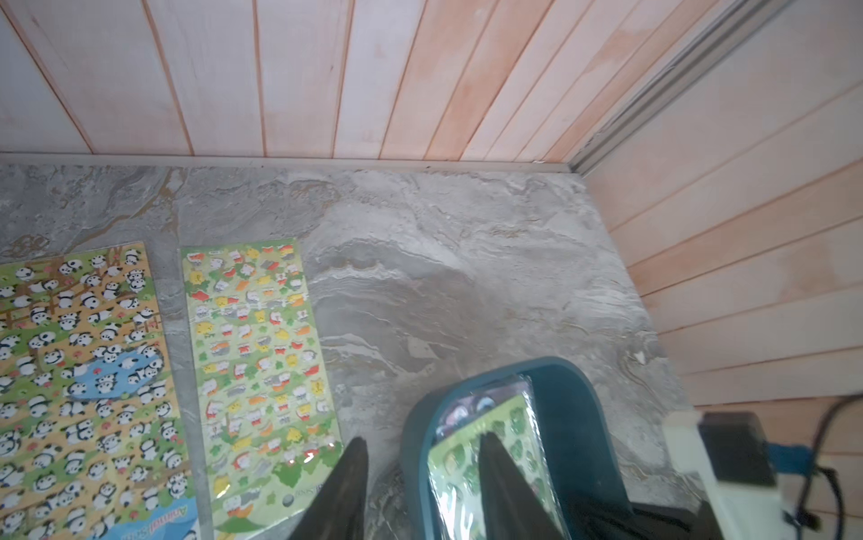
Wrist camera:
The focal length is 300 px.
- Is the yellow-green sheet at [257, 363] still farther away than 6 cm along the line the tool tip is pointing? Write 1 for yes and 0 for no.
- 1
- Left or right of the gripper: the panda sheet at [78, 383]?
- left
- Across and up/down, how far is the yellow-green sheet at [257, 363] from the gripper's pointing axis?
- left by 5.5 in; down by 3.5 in
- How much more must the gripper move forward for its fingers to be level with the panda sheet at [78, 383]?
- roughly 3.6 in
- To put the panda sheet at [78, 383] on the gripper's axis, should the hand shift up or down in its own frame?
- down
